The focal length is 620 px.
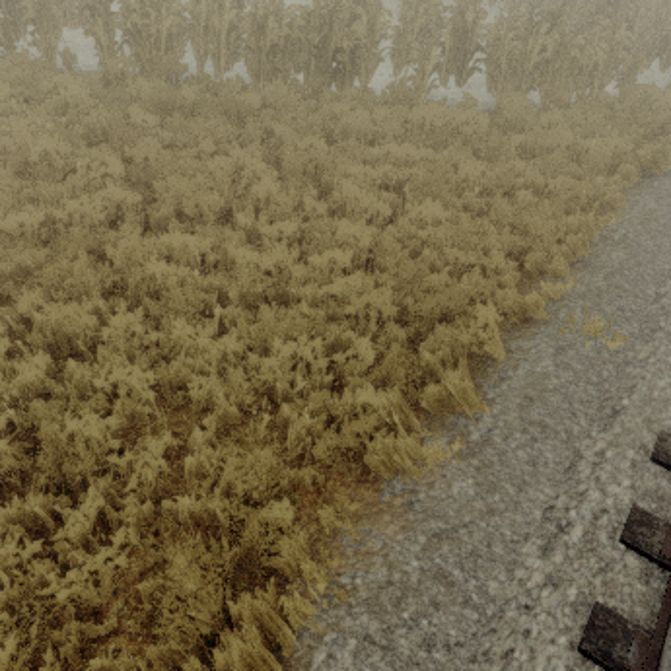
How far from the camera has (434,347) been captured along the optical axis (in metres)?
7.13

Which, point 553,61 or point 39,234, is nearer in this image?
point 39,234

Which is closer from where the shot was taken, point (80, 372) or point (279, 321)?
point (80, 372)

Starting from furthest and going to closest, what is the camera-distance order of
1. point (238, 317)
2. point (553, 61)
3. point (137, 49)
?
1. point (553, 61)
2. point (137, 49)
3. point (238, 317)

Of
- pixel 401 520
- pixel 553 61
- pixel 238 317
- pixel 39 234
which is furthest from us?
pixel 553 61

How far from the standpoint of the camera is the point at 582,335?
7.14 meters

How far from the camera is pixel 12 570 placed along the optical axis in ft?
14.9

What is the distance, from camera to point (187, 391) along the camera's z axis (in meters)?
6.57

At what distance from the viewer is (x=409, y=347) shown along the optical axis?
24.3 ft

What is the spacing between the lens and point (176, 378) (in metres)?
6.42

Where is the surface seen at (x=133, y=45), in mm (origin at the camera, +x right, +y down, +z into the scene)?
(-4262, -6126, 13098)

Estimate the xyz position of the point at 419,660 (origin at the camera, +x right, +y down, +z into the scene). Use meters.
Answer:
(0.57, 2.18, 4.22)

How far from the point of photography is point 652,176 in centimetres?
1121

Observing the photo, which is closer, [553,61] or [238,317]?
[238,317]

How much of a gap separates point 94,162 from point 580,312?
288 inches

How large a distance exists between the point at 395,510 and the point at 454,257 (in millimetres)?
4192

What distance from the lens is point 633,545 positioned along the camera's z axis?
482 centimetres

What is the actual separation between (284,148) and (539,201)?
424cm

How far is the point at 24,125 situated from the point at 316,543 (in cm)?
889

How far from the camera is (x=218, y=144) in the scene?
35.4 feet

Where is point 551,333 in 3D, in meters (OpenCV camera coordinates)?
(2.53, -0.03, 7.23)

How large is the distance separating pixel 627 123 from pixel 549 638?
12014 millimetres

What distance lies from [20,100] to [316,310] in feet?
24.4
